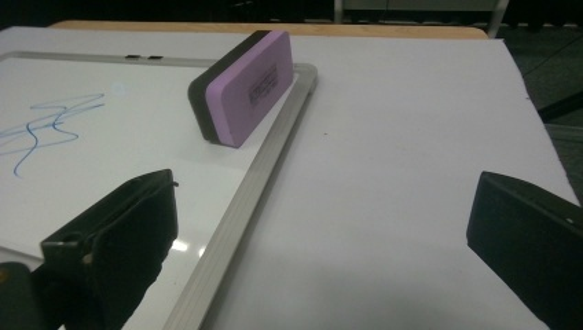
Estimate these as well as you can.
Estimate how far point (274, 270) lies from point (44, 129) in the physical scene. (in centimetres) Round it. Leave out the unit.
26
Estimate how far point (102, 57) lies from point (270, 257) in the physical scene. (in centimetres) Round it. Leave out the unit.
36
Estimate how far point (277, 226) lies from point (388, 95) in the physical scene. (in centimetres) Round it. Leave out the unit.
17
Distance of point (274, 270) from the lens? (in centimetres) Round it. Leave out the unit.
17
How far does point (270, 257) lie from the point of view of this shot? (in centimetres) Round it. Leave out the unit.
17
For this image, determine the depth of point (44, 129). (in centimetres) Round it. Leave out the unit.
27
